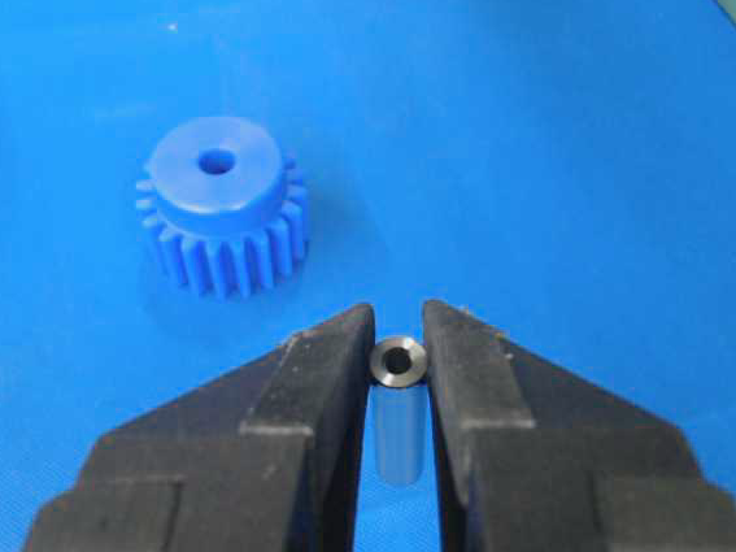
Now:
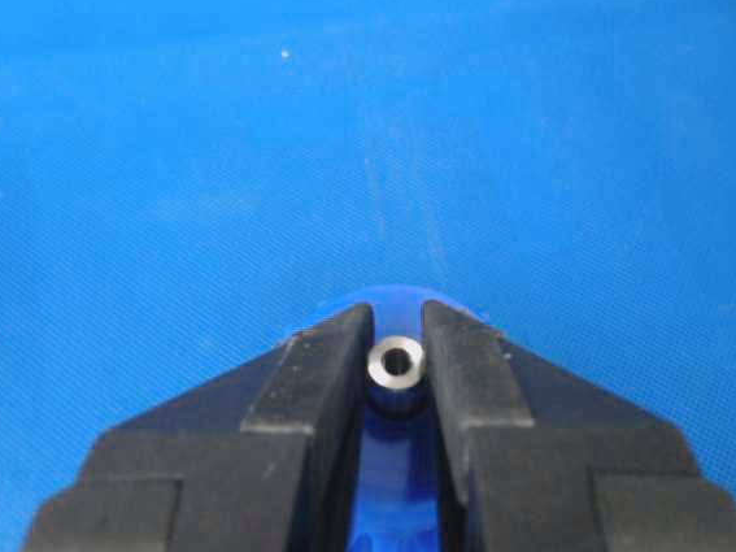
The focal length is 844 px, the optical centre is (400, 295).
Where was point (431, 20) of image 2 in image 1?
[273, 14]
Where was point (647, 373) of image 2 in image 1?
[385, 193]
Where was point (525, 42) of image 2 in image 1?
[331, 25]
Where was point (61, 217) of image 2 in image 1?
[34, 125]
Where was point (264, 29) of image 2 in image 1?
[164, 22]
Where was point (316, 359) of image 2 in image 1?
on the gripper
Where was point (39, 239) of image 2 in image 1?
[21, 137]
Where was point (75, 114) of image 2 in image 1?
[43, 71]
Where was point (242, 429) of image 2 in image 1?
on the gripper
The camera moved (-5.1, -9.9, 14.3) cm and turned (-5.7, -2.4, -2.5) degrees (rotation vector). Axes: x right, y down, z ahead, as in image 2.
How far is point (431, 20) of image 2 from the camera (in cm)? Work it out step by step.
In image 1: (273, 14)
Lens distortion: small
Corrected for the turn = (273, 14) rotated by (5.7, 2.4, 2.5) degrees = (319, -86)
Disparity in x = 319 − 431 = -112 px
Pixels from centre = 319 − 400 = -81 px
Depth = (focal length × move right − pixels from centre × move ahead) / disparity = (844 × (-5.1) − (-81) × 14.3) / (-112) = (-4304.4 − (-1158.3)) / (-112) = -3146.1 / (-112) = 28.1 cm
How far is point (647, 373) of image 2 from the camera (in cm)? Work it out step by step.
In image 1: (385, 193)
Lens distortion: small
Corrected for the turn = (385, 193) rotated by (5.7, 2.4, 2.5) degrees = (427, 107)
Disparity in y = 107 − 373 = -266 px
Pixels from centre = 107 − 295 = -188 px
Depth = (focal length × move down − pixels from centre × move ahead) / disparity = (844 × (-9.9) − (-188) × 14.3) / (-266) = (-8355.6 − (-2688.4)) / (-266) = -5667.2 / (-266) = 21.3 cm
